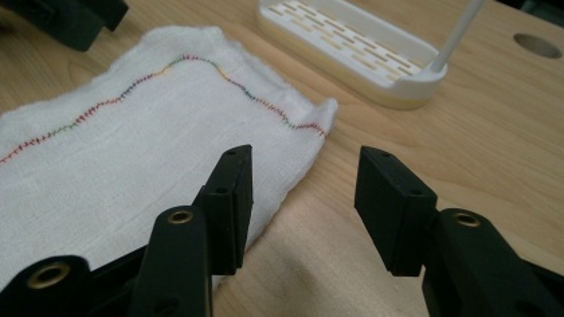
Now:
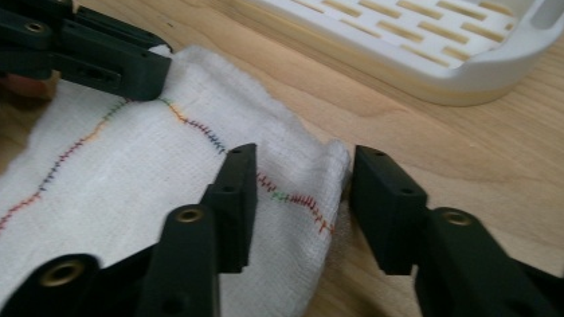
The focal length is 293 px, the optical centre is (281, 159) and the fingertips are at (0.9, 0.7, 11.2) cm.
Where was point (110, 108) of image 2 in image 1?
[173, 59]
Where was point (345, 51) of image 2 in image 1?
[328, 64]
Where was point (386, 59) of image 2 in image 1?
[353, 71]
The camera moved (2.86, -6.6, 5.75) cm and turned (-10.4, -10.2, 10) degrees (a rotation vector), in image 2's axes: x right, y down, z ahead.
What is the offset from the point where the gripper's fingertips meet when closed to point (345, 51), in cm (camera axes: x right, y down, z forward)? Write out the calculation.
Same point in image 1: (328, 64)
Lens distortion: small
Corrected for the turn = (328, 64) rotated by (10.4, 10.2, -10) degrees = (365, -18)
Disparity in y = -18 - 51 = -69 px
Pixels from centre = -18 - 159 = -177 px
Depth = (focal length * move down - pixels from centre * move ahead) / disparity = (293 * (-6.6) - (-177) * 5.75) / (-69) = (-1933.8 - (-1017.75)) / (-69) = -916.05 / (-69) = 13.3 cm
Right of the camera = (x - centre x) * depth / focal length = (345 - 281) * 13.3 / 293 = 2.9 cm
Down from the camera = (y - centre y) * depth / focal length = (51 - 159) * 13.3 / 293 = -4.9 cm
Offset = (right, down, depth) - fingertips = (2.9, -4.9, 13.3) - (0.9, 0.7, 11.2) = (2.0, -5.6, 2.1) cm
If I closed now, would that point be between the fingertips? no
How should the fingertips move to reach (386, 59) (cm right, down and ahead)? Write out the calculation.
Same point in image 1: (353, 71)
Lens distortion: small
Corrected for the turn = (353, 71) rotated by (10.4, 10.2, -10) degrees = (396, -17)
Disparity in y = -17 - 59 = -76 px
Pixels from centre = -17 - 159 = -176 px
Depth = (focal length * move down - pixels from centre * move ahead) / disparity = (293 * (-6.6) - (-176) * 5.75) / (-76) = (-1933.8 - (-1012)) / (-76) = -921.8 / (-76) = 12.1 cm
Right of the camera = (x - centre x) * depth / focal length = (386 - 281) * 12.1 / 293 = 4.3 cm
Down from the camera = (y - centre y) * depth / focal length = (59 - 159) * 12.1 / 293 = -4.1 cm
Offset = (right, down, depth) - fingertips = (4.3, -4.1, 12.1) - (0.9, 0.7, 11.2) = (3.4, -4.8, 0.9) cm
If I closed now, would that point be between the fingertips? no
